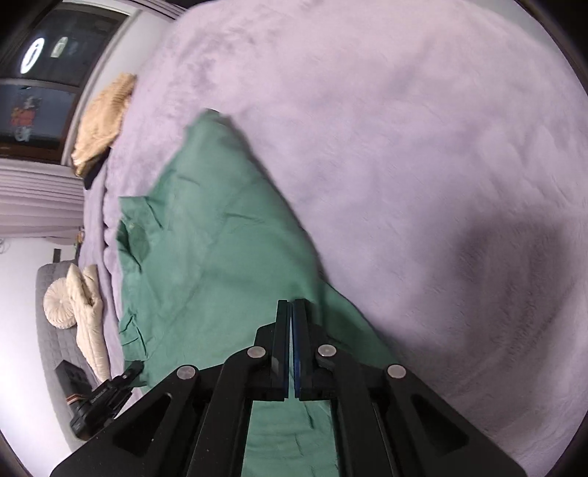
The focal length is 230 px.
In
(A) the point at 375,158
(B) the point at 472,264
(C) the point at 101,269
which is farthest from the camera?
(C) the point at 101,269

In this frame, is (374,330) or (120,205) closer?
(374,330)

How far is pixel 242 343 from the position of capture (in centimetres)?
15.6

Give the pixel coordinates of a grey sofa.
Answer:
(51, 330)

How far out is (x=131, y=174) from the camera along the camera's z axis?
1.087 ft

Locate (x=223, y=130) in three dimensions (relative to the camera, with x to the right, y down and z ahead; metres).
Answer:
(-0.055, -0.103, 0.169)

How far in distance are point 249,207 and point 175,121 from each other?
22.0 cm

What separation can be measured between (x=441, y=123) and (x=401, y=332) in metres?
0.10

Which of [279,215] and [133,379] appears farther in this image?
[133,379]

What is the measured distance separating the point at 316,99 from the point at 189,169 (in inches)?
5.15

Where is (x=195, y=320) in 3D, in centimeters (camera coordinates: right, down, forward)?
(-8.8, 6.7, 19.6)

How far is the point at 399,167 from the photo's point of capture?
95 mm

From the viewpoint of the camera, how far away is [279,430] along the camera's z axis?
0.442 feet

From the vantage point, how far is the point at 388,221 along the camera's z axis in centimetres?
10.1

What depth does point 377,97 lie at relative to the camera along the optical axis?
3.82 inches

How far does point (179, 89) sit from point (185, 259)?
11.99 inches

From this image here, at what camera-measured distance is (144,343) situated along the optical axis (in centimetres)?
27.5

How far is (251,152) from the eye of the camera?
162 millimetres
